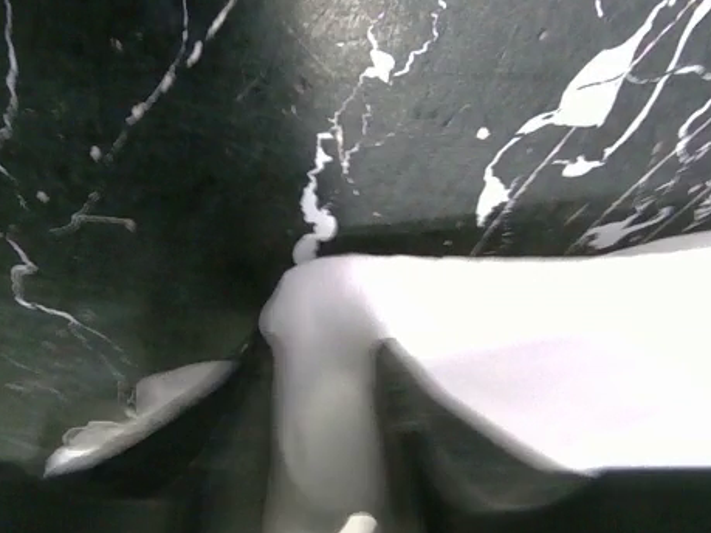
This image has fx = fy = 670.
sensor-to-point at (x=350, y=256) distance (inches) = 5.7
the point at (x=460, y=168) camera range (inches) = 5.3
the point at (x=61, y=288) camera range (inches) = 5.0
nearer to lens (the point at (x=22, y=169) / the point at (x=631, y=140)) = point at (x=22, y=169)
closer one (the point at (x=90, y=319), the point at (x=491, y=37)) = point at (x=491, y=37)
